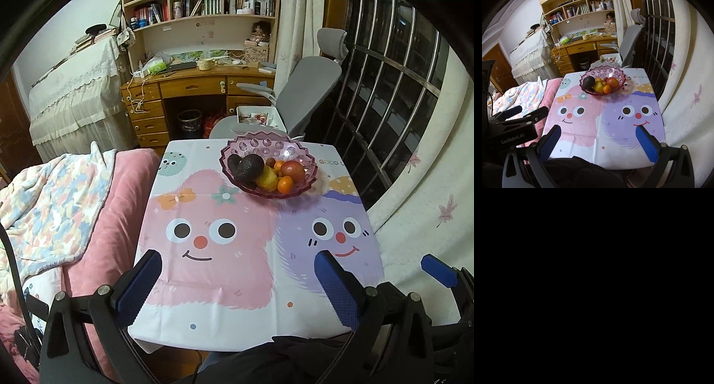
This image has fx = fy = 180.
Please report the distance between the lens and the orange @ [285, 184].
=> It's 43.9 centimeters away.
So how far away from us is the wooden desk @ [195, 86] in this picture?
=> That's 109.3 centimeters.
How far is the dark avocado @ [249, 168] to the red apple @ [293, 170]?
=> roughly 12.7 centimeters
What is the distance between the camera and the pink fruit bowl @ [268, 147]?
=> 58.4 centimeters or so.
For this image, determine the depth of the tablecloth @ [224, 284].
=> It's 37.2 centimeters away.
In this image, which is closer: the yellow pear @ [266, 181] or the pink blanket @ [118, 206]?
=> The yellow pear sits closer.
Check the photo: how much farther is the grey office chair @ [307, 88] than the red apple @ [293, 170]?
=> The grey office chair @ [307, 88] is farther by 20.8 centimeters.
